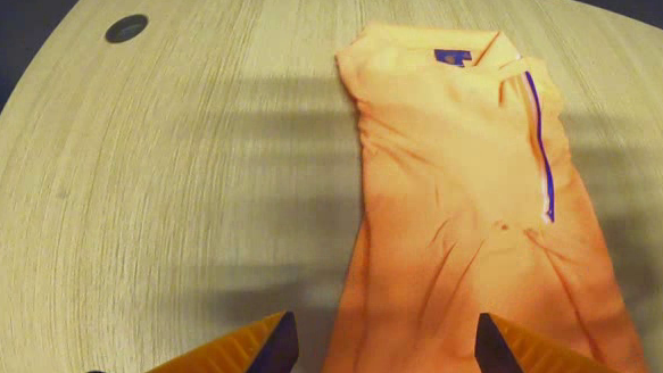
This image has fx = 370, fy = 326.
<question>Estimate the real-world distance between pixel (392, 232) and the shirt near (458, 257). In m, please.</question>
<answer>0.052 m</answer>
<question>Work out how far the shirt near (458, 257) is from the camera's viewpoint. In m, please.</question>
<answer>0.242 m</answer>
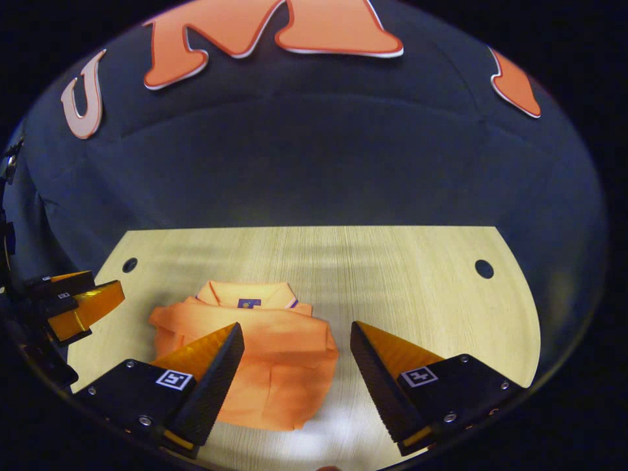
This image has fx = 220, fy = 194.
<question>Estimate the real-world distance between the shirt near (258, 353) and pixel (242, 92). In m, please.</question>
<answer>0.424 m</answer>
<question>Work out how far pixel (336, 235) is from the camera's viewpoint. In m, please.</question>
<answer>0.443 m</answer>
